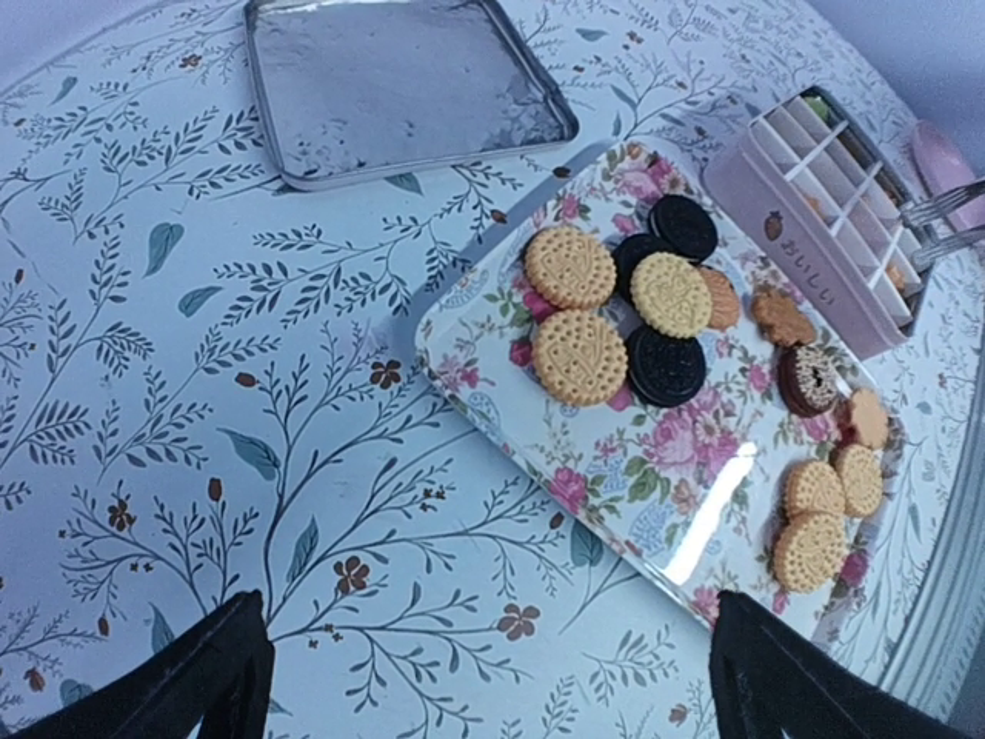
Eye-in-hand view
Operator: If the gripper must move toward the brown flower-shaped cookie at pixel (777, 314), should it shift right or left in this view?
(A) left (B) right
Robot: B
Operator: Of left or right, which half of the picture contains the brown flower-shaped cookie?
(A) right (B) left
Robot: A
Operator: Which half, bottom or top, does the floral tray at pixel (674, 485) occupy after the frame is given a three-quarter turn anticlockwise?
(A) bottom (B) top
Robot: A
